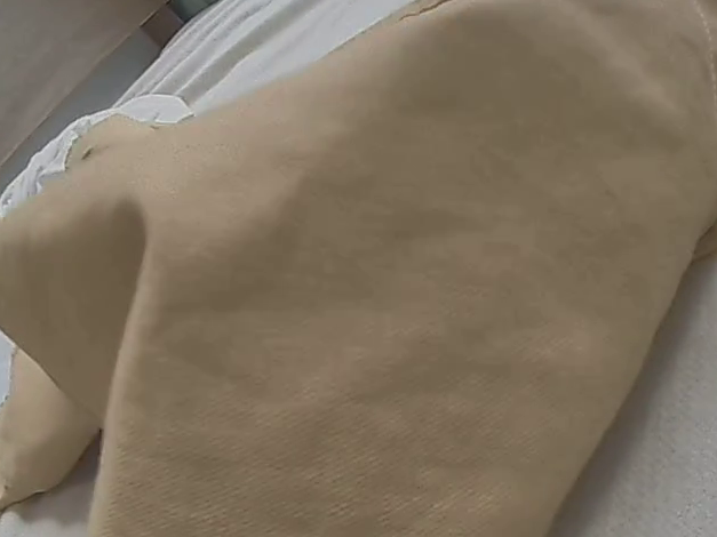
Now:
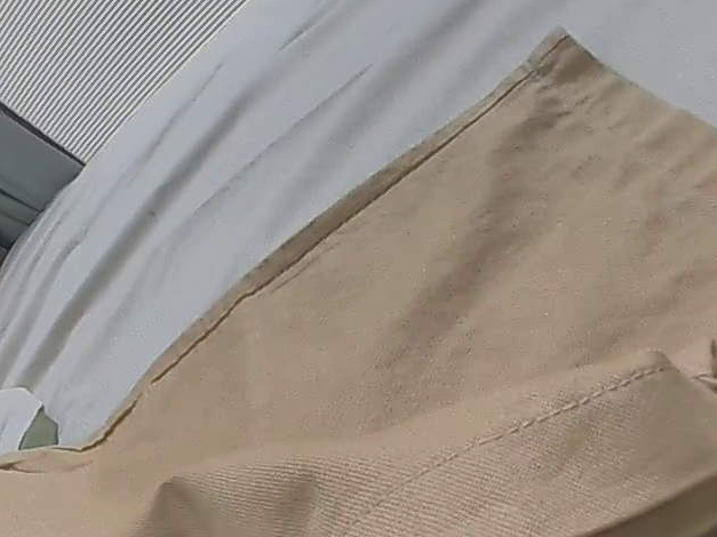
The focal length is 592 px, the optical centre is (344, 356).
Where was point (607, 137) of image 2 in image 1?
out of view
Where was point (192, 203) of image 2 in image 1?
out of view
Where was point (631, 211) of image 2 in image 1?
out of view
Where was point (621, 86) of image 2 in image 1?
out of view
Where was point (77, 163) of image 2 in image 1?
out of view
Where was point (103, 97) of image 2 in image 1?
out of view
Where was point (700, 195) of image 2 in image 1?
out of view
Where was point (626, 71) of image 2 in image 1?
out of view
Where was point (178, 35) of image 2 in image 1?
out of view
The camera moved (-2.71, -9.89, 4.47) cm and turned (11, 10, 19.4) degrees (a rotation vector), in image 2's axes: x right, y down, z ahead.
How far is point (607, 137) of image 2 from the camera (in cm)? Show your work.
Match in image 1: out of view, so can't triangulate
Depth by eye: about 19.1 cm
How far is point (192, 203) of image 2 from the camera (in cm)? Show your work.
Match in image 1: out of view, so can't triangulate
Depth by eye: about 46.0 cm
